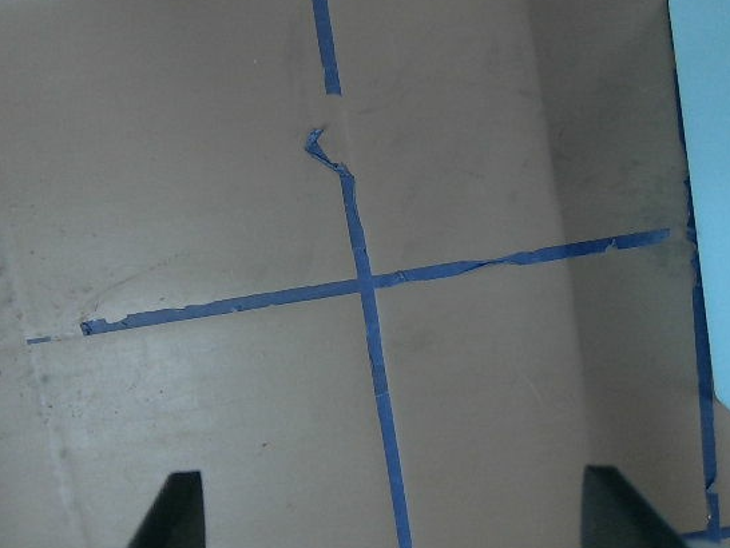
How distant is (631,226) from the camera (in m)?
0.45

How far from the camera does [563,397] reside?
1.539ft

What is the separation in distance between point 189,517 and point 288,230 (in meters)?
0.32

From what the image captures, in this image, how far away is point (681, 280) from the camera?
1.492ft

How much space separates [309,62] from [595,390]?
0.32 metres

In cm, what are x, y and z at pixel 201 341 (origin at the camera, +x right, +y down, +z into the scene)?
(-12.0, 5.0, 45.3)

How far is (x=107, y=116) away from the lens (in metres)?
0.42

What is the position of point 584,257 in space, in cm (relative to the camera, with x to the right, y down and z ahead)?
(15.8, -1.2, 45.0)

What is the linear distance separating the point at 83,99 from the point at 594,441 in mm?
447

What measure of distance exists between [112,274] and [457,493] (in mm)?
306

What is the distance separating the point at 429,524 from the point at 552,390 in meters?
0.14

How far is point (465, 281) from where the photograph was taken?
451mm

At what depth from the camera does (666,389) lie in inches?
18.51

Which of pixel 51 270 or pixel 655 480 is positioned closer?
pixel 51 270

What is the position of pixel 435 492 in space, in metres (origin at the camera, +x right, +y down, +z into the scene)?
(0.054, 0.167, 0.480)

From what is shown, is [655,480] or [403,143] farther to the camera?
[655,480]

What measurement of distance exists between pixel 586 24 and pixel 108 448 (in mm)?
461

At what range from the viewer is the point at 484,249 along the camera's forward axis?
447 mm

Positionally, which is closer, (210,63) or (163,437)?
(210,63)

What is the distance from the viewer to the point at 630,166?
1.439ft

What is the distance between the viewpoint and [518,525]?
48.7cm
